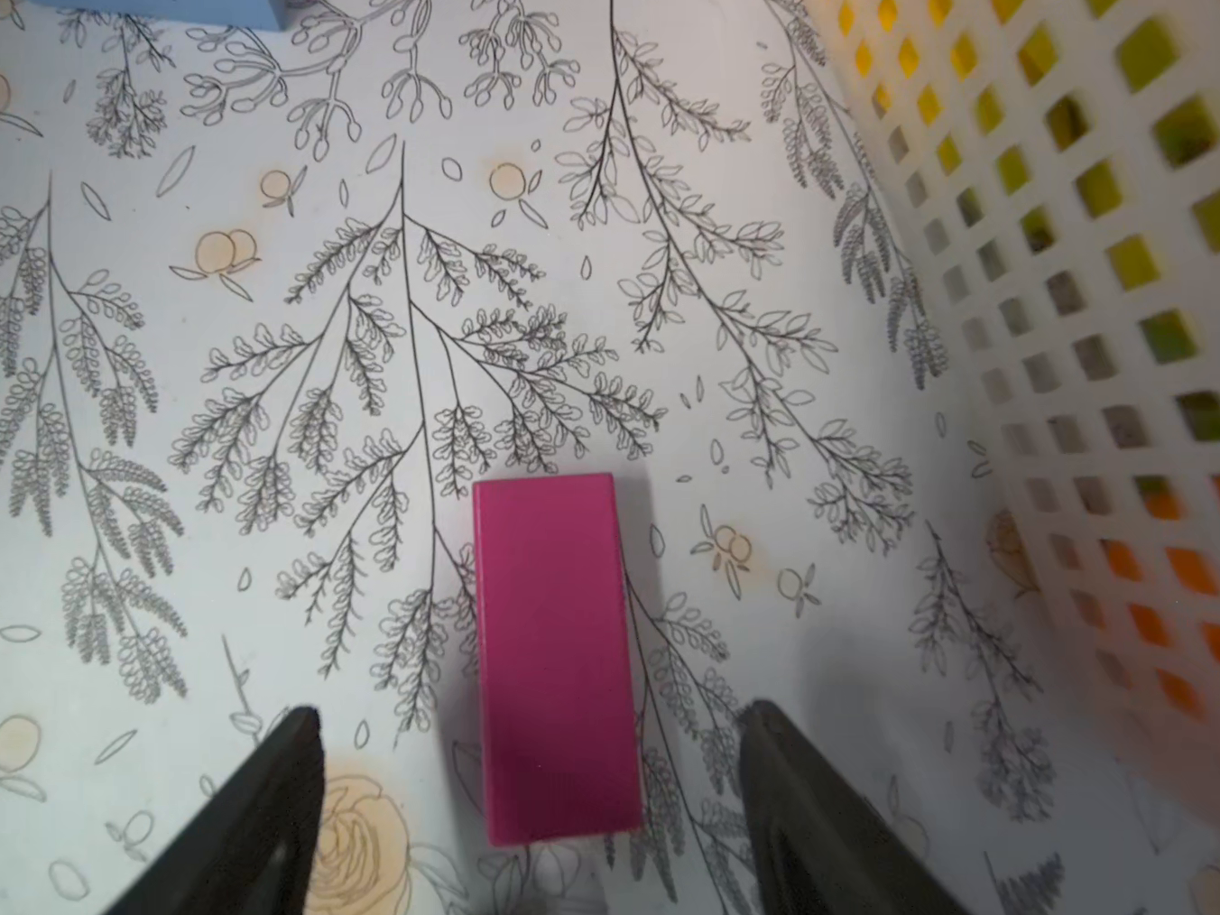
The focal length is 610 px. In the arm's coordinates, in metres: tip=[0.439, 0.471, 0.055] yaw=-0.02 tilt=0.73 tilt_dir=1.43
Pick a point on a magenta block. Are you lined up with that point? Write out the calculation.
Magenta block: at (556, 662)
Where the gripper would land if it went straight down: (517, 709)
Offset right in the picture ≈ 0.008 m
Offset up in the picture ≈ 0.008 m
Picture right, in the arm's axes = (cos(yaw), sin(yaw)) = (cos(-0.02), sin(-0.02)) = (1.000, -0.020)
Picture up, in the arm's axes = (-sin(yaw), cos(yaw)) = (0.020, 1.000)
Move = offset right × picture right + offset up × picture up = 0.008 × (1.000, -0.020) + 0.008 × (0.020, 1.000) = (0.008, 0.008) m
Goal = tip + move = (0.439, 0.471) + (0.008, 0.008) = (0.447, 0.479) m
Length of the move = √(0.008² + 0.008²) = 0.011 m
Lined up (within 0.02 m)? 0.011 < 0.02, so yes
